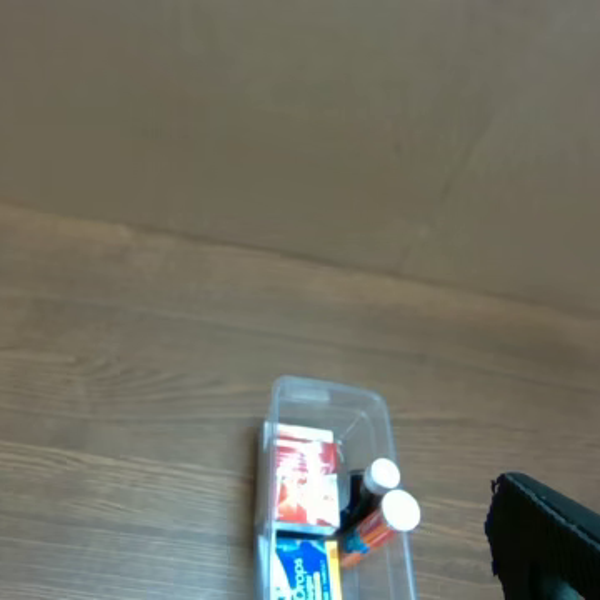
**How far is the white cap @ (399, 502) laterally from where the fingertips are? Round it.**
6in right

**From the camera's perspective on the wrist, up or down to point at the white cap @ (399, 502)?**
down

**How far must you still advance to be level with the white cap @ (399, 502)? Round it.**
roughly 11in

